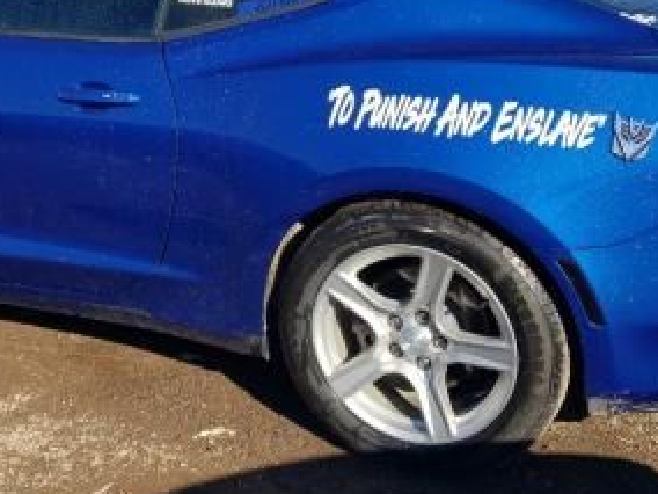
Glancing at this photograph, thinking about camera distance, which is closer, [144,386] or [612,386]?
[612,386]

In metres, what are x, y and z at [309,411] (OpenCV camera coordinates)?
(-0.06, 0.49, 3.53)

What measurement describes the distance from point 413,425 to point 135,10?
1.42 m

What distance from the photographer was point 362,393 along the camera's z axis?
3.30 meters

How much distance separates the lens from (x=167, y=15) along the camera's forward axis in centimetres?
331

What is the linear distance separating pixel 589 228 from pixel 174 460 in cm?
129

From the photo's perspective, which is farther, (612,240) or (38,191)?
(38,191)

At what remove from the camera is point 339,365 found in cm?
328

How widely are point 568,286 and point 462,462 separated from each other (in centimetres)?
59

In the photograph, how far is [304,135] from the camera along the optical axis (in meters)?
3.09

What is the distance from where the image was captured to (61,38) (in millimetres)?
3397

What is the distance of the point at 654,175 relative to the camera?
282cm

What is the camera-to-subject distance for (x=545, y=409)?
307 cm

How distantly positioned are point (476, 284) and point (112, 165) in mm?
1081

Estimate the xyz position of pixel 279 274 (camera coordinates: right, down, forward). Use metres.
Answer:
(-0.14, 0.08, 3.31)

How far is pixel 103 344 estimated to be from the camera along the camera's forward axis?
13.0 feet

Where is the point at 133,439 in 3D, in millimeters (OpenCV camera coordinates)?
(-565, 553, 3359)

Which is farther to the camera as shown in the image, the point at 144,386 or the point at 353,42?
the point at 144,386

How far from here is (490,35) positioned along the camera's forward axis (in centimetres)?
301

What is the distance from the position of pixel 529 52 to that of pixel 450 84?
21 centimetres

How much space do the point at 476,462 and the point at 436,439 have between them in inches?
4.6
